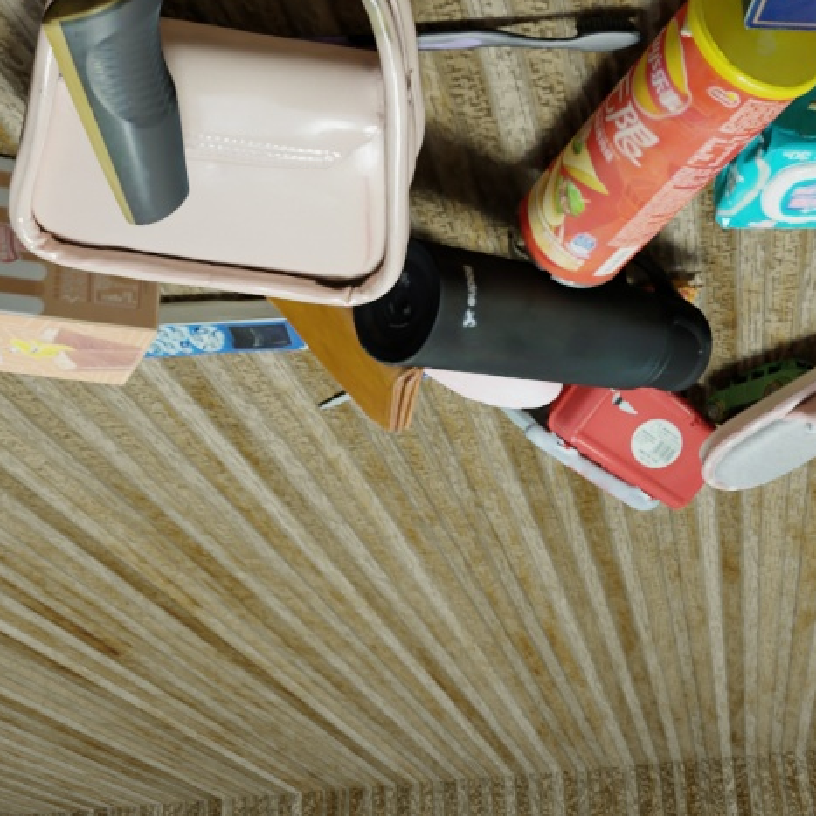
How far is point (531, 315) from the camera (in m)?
0.890
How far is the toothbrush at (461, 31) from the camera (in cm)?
77.2
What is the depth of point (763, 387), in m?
1.165
